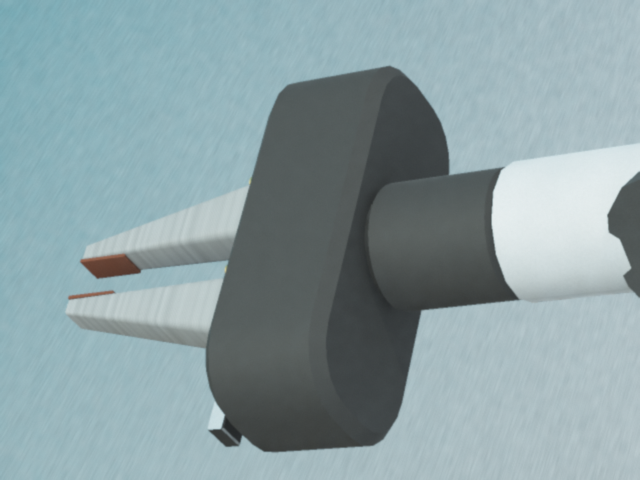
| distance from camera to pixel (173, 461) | 211.2cm |
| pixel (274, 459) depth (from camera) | 211.6cm |
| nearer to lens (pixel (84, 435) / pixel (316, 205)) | Pixel (316, 205) |
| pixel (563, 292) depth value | 55.9cm |
